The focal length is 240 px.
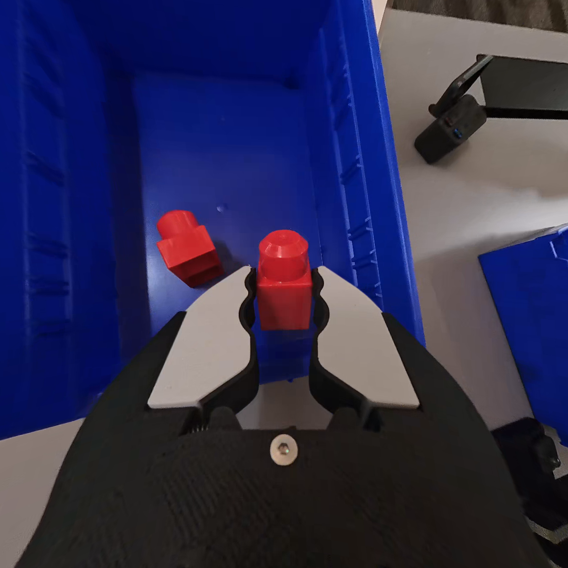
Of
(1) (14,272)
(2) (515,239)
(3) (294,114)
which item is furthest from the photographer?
(2) (515,239)

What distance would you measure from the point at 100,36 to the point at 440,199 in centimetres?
42.6

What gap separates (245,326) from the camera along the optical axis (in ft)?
0.295

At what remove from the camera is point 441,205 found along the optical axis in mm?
361

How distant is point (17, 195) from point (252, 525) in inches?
6.92

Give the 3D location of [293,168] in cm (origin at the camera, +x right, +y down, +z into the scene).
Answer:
(1.0, -11.6, 24.0)

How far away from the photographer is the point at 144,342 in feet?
0.647

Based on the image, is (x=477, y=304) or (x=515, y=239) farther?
(x=515, y=239)

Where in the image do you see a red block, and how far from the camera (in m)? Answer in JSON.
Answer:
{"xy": [284, 295], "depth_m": 0.130}

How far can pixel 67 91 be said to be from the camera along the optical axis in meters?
0.164

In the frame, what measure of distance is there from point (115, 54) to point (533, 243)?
481 mm

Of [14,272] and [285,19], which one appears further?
[285,19]

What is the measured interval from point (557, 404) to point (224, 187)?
0.505 metres

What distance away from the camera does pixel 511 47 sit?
426 mm

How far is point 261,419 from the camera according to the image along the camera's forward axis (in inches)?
8.39

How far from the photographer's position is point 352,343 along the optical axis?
0.263 feet

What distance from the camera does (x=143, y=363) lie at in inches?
2.87

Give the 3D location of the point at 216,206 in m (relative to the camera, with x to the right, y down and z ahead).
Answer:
(-0.062, -0.072, 0.220)
